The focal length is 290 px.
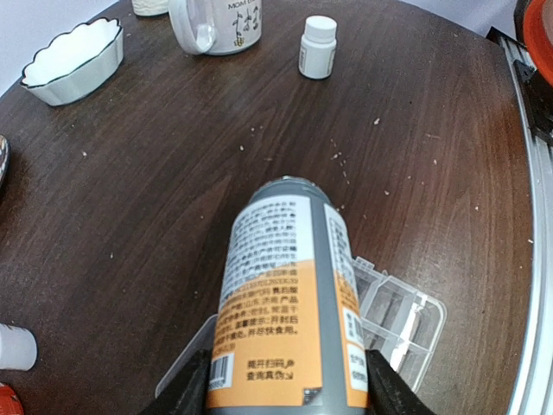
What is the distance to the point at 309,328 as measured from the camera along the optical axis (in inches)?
2.92

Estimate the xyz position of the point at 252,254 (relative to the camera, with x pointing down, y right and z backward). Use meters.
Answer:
(0.013, -0.011, -0.096)

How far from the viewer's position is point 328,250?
98mm

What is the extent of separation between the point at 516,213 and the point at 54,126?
480 mm

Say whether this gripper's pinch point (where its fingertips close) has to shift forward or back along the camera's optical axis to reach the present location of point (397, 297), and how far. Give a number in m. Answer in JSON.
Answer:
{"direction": "forward", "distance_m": 0.077}

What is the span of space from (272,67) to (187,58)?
10.0cm

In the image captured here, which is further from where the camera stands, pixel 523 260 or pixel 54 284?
pixel 523 260

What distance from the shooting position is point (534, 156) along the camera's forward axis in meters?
0.249

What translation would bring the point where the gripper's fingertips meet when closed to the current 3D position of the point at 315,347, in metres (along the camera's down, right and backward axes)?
(-0.019, 0.007, 0.023)

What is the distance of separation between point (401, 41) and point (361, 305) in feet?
1.155

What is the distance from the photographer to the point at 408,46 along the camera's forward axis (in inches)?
12.62

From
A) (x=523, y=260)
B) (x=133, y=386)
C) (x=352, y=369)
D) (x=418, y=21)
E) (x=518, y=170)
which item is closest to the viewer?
(x=352, y=369)

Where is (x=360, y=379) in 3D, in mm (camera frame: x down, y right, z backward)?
(45, 21, -70)

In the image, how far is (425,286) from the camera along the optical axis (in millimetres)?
182

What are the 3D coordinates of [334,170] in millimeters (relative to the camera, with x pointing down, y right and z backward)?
(-35, 39, -221)

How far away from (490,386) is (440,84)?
31.2 cm

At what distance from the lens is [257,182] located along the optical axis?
214mm

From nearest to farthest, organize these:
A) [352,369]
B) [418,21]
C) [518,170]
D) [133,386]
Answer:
[352,369] → [133,386] → [518,170] → [418,21]

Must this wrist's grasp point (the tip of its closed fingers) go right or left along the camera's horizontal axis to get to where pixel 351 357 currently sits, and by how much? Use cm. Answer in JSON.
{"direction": "right", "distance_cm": 1.7}

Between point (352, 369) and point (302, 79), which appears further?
point (302, 79)

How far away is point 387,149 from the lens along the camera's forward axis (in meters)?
0.234

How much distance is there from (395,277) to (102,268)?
0.206 metres

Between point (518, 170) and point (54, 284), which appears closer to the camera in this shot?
point (54, 284)

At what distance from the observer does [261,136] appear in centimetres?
23.4

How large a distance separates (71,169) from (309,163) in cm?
21.5

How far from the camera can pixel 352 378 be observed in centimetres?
6.8

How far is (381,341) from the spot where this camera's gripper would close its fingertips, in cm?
9.1
